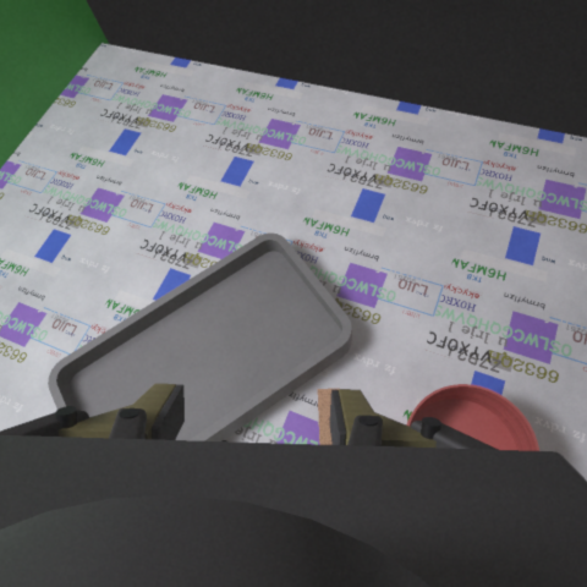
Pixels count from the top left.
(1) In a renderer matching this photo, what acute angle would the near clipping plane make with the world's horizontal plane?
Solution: about 27 deg
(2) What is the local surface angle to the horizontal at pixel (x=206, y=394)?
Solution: about 0 deg
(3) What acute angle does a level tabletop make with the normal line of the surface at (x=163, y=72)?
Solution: about 90 deg
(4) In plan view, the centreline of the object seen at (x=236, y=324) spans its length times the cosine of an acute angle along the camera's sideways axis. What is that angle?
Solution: about 33 deg
